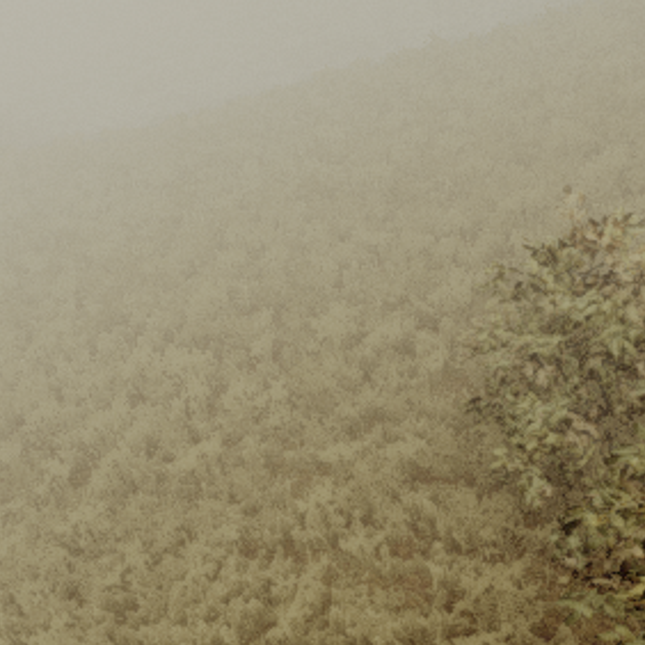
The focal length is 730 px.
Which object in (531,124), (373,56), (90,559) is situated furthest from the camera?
(373,56)

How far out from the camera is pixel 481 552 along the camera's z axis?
20.8ft

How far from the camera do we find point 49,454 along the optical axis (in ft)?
31.2

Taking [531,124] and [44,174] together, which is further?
[44,174]

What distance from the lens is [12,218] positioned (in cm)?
1851

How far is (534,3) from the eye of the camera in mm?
23903

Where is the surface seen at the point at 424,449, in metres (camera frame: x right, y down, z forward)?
(1.02, 1.34, 7.48)

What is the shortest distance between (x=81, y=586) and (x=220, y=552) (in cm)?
150

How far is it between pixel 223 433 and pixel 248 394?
59 cm

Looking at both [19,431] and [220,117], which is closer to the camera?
[19,431]

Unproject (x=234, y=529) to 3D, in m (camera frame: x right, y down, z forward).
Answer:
(-0.93, 2.18, 7.33)

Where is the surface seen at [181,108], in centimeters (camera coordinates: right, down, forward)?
(-459, -652, 2453)

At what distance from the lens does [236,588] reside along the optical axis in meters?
6.67

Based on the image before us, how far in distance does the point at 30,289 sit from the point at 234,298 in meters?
4.20

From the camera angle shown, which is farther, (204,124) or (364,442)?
(204,124)

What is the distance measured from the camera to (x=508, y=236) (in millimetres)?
11767

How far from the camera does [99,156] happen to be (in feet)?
66.6

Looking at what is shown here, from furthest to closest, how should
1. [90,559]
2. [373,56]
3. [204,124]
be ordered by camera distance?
1. [373,56]
2. [204,124]
3. [90,559]

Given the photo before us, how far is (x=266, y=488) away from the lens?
8.17 m

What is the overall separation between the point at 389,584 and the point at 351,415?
2.42 m

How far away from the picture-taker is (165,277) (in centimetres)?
1267

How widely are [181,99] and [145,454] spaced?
1902cm

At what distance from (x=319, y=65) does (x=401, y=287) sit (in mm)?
15981
